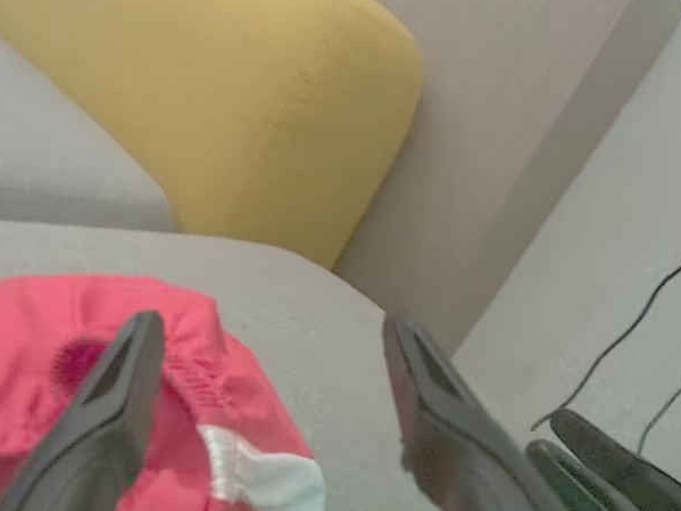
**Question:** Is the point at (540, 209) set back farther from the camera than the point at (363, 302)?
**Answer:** Yes

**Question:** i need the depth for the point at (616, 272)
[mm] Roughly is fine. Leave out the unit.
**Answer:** 1033

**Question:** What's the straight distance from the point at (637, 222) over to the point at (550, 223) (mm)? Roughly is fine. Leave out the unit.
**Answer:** 139

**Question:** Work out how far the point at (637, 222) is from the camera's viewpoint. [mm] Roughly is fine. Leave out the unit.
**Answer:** 1018

